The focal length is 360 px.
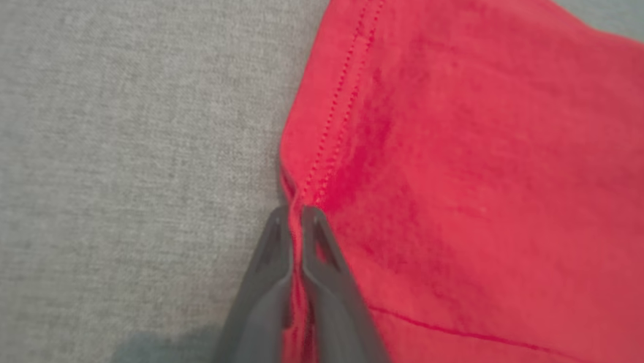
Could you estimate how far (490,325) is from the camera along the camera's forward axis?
0.100m

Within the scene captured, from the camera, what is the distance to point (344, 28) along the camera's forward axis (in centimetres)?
13.2

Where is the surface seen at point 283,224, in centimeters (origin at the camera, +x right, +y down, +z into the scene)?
(-1.0, 1.1, 9.2)

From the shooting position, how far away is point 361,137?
11.8 cm

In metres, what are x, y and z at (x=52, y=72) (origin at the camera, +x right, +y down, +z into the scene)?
(-0.080, -0.033, 0.102)

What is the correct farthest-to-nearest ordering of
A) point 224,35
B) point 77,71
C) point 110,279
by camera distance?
point 224,35
point 77,71
point 110,279

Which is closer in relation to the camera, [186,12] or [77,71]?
[77,71]

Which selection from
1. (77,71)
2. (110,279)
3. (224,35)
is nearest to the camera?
(110,279)

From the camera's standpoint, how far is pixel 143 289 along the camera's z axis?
0.281 ft

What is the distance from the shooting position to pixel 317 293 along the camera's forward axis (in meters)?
0.075

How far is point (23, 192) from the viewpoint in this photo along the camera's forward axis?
87 mm

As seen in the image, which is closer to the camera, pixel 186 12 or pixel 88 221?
pixel 88 221

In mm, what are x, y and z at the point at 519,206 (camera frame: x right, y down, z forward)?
(66, 9, 122)

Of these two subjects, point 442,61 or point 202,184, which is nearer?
point 202,184

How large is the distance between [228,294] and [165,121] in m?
0.054

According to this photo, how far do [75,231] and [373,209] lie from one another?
80 mm

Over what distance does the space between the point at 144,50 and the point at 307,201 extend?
0.239ft

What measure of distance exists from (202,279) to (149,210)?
0.077 ft

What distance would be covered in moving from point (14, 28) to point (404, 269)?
14.0 centimetres

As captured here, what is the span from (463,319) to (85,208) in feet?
0.347

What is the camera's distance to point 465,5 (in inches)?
5.49

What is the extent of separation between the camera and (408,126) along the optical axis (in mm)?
122

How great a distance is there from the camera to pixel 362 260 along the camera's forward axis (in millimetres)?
101
